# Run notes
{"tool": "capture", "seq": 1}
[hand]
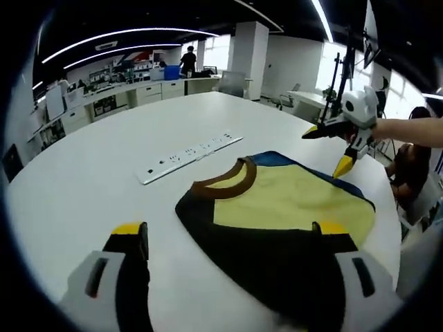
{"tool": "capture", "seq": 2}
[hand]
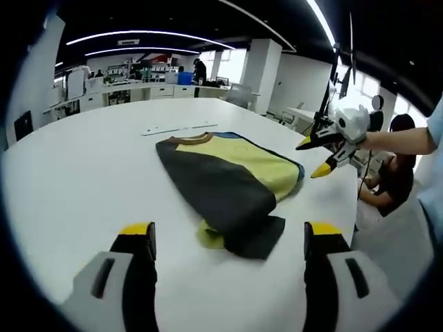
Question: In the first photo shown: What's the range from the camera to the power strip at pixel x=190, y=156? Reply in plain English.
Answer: 12.7 in or so.

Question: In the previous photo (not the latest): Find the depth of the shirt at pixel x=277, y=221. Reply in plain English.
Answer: Around 7.9 in.

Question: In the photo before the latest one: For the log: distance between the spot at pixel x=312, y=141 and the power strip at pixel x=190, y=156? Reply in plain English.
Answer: Straight line: 16.6 in.

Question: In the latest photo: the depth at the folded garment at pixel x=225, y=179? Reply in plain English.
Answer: About 9.7 in from the camera.

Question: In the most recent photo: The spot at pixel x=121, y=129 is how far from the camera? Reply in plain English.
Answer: The camera is 15.8 in from the spot at pixel x=121, y=129.

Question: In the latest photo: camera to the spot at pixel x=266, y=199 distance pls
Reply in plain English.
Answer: Somewhere near 8.0 in.

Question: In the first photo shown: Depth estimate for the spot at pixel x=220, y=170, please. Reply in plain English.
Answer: Maybe 11.7 in.

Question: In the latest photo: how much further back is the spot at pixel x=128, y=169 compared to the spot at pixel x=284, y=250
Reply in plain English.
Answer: Depth difference is 3.1 in.

